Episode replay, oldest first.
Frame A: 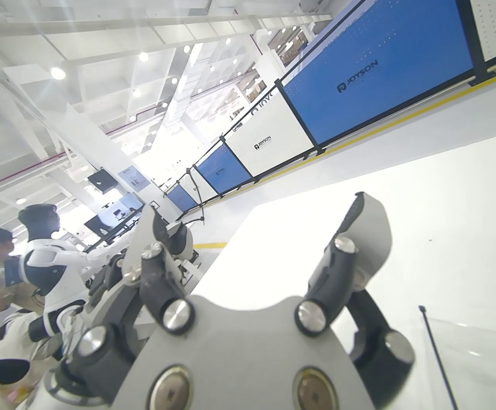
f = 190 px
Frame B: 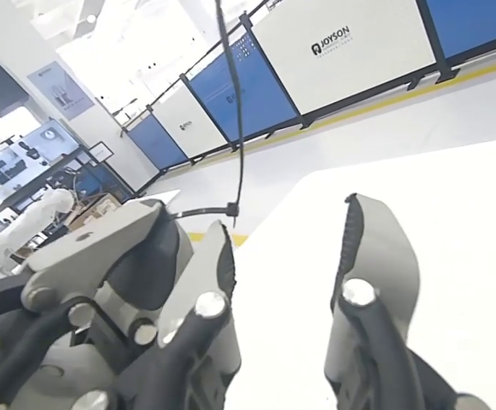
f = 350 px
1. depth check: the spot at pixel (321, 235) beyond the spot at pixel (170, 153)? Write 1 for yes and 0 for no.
0
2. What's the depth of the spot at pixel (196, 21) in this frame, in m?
about 5.72 metres
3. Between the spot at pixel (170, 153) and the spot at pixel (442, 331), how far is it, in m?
about 4.73 metres
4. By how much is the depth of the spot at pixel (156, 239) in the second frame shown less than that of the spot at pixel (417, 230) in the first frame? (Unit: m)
0.13 metres
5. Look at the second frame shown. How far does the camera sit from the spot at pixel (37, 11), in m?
about 5.33 metres
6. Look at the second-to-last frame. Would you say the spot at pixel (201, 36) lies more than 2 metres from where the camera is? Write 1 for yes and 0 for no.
1
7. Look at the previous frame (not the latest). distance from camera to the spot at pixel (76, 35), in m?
about 3.11 metres
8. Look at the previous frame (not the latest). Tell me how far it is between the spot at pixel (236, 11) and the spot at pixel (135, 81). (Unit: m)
about 3.53 metres
